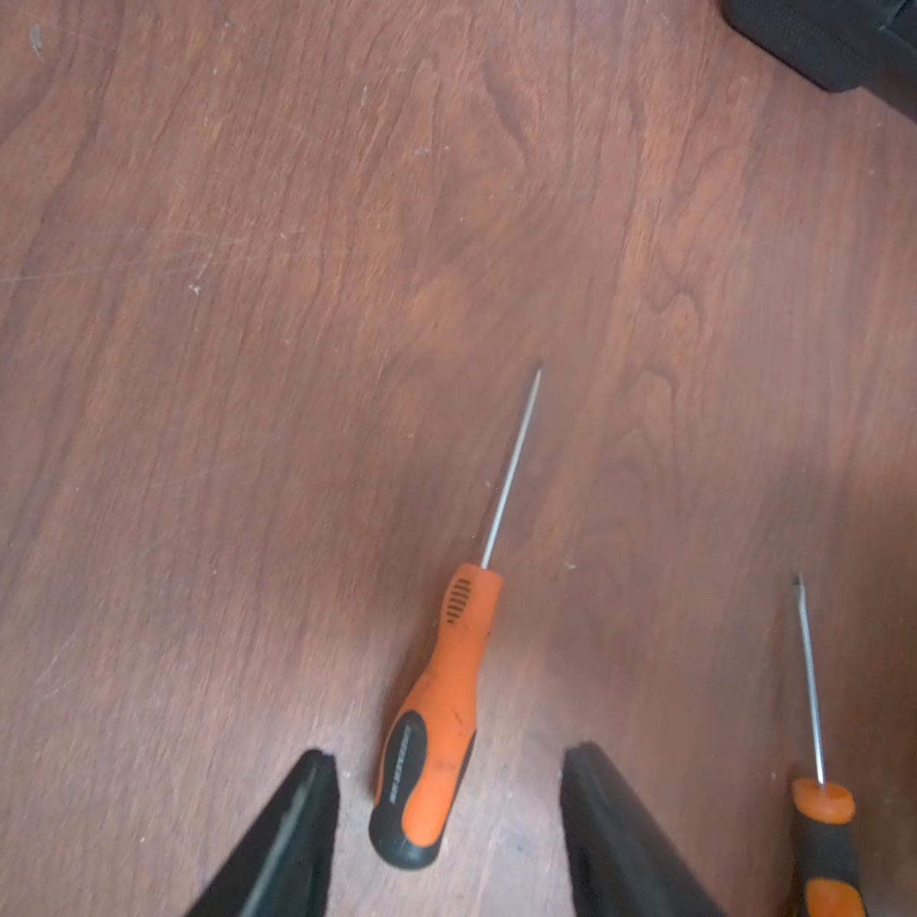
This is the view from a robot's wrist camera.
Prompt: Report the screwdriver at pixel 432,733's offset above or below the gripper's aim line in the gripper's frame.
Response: The gripper's vertical error to the screwdriver at pixel 432,733, expressed in its own frame, is 1.7 in down.

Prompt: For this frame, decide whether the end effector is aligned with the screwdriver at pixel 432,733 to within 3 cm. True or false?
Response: false

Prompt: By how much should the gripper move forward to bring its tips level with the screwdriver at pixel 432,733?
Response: The gripper's remaining advance to be level with the screwdriver at pixel 432,733 is 1.5 in.

